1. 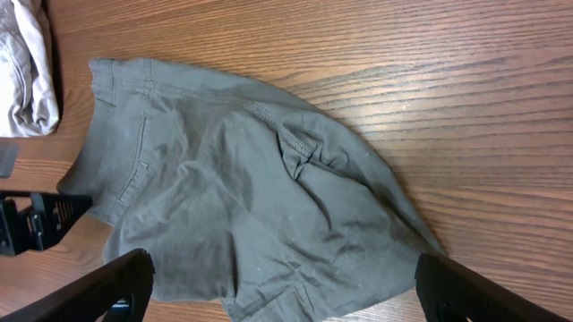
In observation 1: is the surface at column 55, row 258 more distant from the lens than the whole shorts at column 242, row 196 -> yes
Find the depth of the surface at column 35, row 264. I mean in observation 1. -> approximately 0.585 m
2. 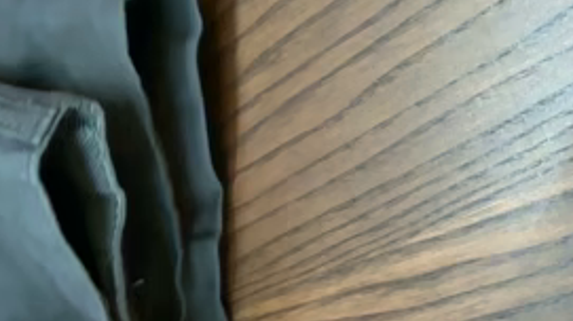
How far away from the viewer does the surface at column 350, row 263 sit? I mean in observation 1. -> approximately 0.309 m
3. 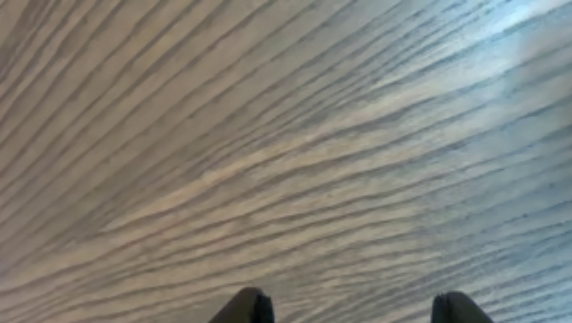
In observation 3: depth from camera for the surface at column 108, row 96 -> approximately 0.277 m
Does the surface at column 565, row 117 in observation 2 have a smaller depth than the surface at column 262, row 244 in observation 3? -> yes
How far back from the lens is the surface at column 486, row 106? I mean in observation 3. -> approximately 0.187 m
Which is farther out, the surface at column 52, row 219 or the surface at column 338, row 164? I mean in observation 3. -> the surface at column 52, row 219
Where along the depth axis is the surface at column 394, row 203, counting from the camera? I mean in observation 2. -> approximately 0.219 m
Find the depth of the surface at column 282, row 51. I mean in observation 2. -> approximately 0.230 m
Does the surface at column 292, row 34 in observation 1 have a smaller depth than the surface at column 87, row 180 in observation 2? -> no
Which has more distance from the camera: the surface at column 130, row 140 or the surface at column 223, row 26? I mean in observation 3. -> the surface at column 130, row 140
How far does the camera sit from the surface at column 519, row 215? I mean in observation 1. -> approximately 0.265 m
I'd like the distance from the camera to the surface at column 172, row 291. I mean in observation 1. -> approximately 0.313 m
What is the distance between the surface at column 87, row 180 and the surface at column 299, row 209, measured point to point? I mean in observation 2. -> approximately 0.071 m
